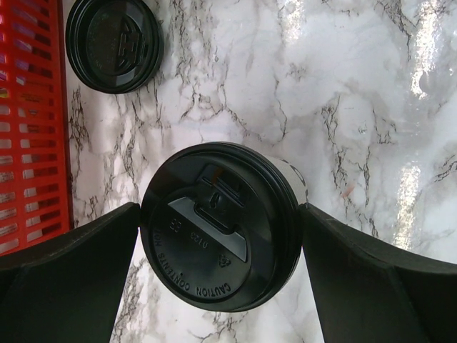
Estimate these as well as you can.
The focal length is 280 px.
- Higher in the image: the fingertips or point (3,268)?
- The fingertips.
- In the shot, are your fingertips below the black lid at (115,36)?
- Yes.
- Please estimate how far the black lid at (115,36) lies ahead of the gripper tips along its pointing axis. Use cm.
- 18.7 centimetres.
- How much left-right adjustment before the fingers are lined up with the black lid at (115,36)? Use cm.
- 10.2 centimetres to the left.
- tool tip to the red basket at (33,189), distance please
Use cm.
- 22.5 centimetres.
